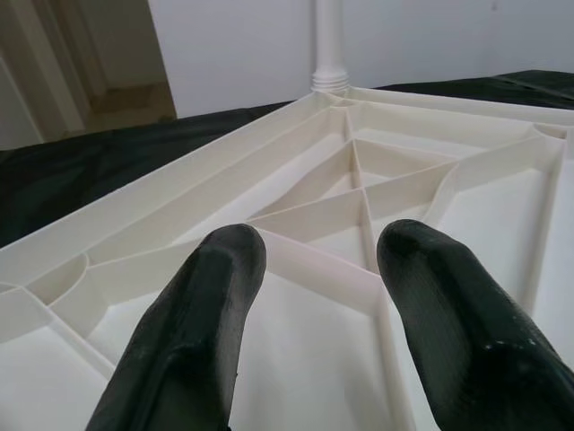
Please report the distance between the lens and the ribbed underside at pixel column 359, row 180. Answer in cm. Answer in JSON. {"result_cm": 26.0}
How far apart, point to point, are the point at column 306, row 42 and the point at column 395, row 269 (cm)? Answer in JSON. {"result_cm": 49.1}
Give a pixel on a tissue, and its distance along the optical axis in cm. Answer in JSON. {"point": null, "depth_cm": null}
